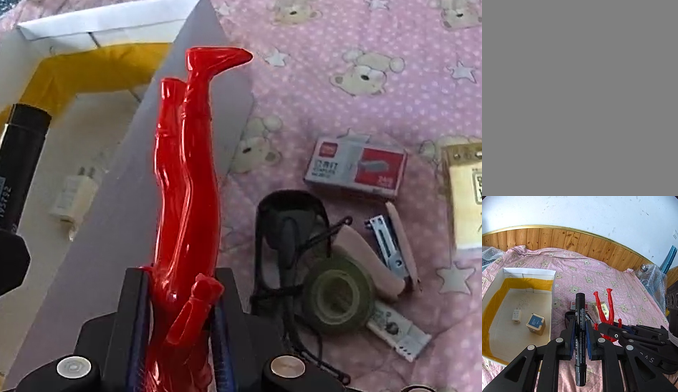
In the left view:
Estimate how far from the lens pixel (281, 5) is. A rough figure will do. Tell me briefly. The camera sees pixel (281, 5) at a depth of 46 centimetres.
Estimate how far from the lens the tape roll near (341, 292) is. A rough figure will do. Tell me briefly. The camera sees the tape roll near (341, 292) at a depth of 26 centimetres.
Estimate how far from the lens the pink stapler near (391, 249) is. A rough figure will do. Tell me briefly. The camera sees the pink stapler near (391, 249) at a depth of 27 centimetres.
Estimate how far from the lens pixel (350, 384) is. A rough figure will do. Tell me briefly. The camera sees pixel (350, 384) at a depth of 25 centimetres.
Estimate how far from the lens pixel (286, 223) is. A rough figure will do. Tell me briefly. The camera sees pixel (286, 223) at a depth of 29 centimetres.
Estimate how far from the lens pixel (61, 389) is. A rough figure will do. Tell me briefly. The camera sees pixel (61, 389) at a depth of 7 centimetres.
